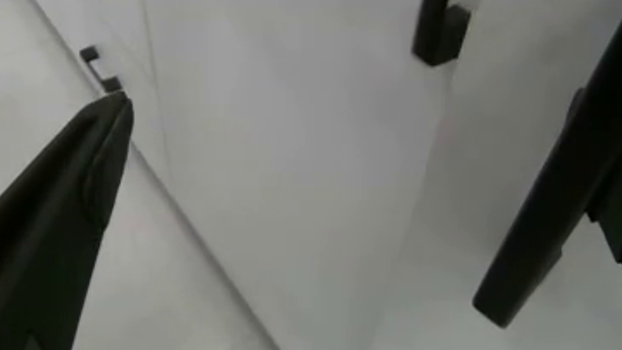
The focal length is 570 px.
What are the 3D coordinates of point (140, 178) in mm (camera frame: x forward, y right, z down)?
(901, -274, 5)

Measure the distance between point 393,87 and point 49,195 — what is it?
186mm

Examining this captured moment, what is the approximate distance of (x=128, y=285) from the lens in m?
0.79

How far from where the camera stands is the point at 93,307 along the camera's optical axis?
0.77 meters

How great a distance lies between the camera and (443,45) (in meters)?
0.20

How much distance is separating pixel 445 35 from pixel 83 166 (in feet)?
0.47

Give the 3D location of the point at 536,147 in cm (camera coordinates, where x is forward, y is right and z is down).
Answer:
(19.8, 7.9, -1.0)

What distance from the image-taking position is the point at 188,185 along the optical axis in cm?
64.3

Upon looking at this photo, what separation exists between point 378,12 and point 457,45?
0.05 meters

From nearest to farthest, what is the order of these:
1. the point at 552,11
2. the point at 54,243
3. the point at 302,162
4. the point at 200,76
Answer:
the point at 54,243
the point at 552,11
the point at 302,162
the point at 200,76

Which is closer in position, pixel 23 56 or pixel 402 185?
pixel 402 185

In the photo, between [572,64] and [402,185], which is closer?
[572,64]

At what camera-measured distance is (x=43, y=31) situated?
1110mm

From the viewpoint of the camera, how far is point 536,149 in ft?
0.65

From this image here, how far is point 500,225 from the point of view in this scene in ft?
0.75

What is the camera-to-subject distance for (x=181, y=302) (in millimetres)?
770

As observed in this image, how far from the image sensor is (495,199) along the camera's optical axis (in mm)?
227

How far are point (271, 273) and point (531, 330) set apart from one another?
0.31 meters

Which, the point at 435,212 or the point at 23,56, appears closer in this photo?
the point at 435,212

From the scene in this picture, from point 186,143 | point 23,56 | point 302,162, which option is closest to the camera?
point 302,162

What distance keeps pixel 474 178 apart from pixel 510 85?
0.159ft

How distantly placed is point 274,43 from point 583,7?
0.20m

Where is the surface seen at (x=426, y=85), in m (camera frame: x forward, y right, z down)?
(0.236, 0.048, -0.038)
